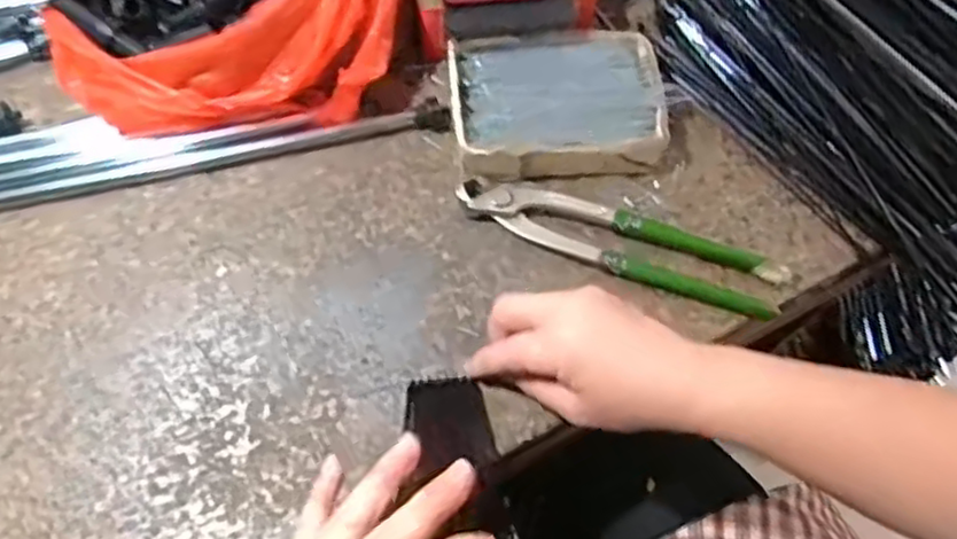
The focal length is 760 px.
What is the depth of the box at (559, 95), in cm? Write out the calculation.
Endpoints: (450, 104), (667, 104)
True size ~ 13.5 cm
Size in pixels = 667 - 450 = 217 px
Distance = focal length * true size / size in pixels = 760 * 13.5 / 217 = 47.3 cm
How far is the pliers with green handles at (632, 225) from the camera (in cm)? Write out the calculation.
Endpoints: (458, 201), (775, 307)
True size ~ 19.9 cm
Size in pixels = sqrt((775 - 458)**2 + (307 - 201)**2) = 334 px
Distance = focal length * true size / size in pixels = 760 * 19.9 / 334 = 45.3 cm
